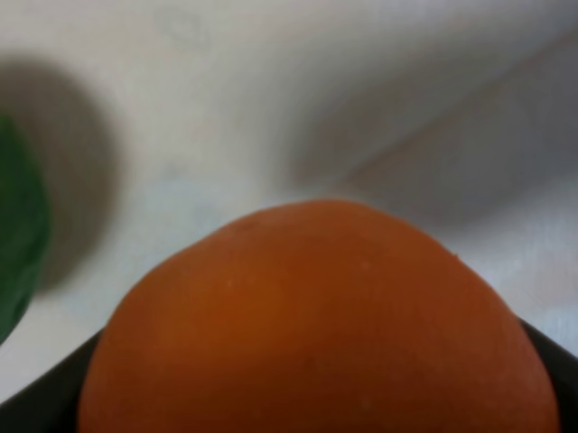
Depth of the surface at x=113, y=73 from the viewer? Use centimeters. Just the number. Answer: 15.5
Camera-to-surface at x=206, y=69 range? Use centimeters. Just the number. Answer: 15.3
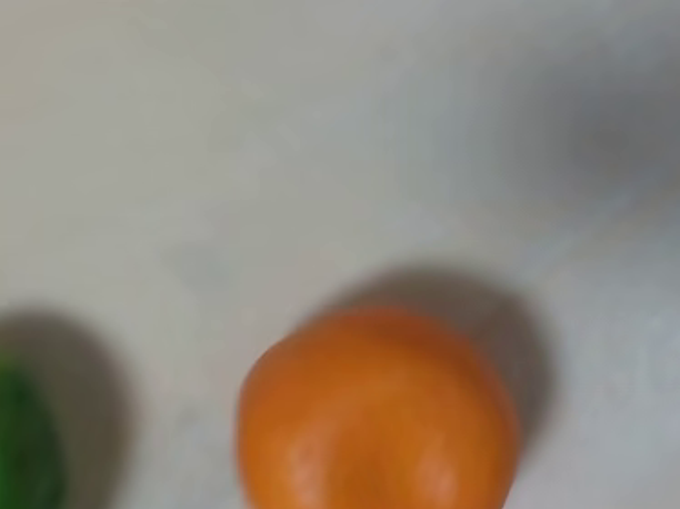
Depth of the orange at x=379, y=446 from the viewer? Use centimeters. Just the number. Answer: 22.7
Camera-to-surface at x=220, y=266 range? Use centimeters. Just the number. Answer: 25.9
